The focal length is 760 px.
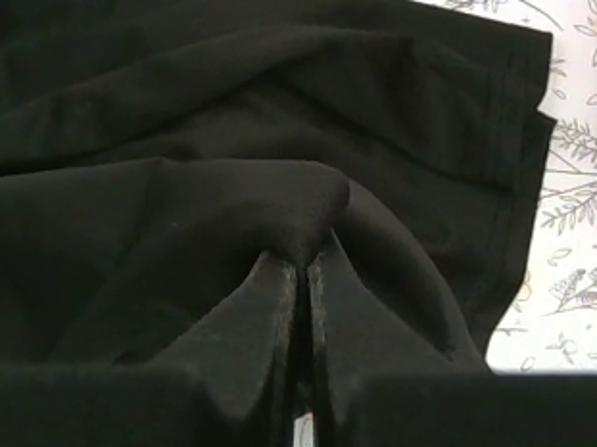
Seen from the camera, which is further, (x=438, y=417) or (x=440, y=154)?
(x=440, y=154)

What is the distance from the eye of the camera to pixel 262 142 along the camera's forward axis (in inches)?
12.51

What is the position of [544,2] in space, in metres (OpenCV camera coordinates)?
(0.118, -0.106, 0.352)

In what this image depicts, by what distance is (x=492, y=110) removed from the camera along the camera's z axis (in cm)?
32.7

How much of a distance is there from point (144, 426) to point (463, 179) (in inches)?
11.97

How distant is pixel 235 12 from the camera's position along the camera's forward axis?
1.089 feet

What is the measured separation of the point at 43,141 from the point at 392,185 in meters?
0.15

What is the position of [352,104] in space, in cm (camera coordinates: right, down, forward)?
(2.3, -5.2, 32.4)

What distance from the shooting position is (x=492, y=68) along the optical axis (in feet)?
1.10

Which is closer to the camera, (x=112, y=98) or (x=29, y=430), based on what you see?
(x=29, y=430)

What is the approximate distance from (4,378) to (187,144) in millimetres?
285

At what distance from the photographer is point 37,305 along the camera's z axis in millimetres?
282

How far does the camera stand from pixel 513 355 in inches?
12.66

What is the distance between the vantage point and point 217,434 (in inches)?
1.75

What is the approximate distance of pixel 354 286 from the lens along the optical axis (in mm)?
112

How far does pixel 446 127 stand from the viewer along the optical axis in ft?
1.06

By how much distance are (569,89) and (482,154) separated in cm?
6.0

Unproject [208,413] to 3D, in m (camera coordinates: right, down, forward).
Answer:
(-0.005, 0.010, 0.042)

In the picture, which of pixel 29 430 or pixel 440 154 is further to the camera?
pixel 440 154

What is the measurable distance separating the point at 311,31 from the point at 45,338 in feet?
0.53
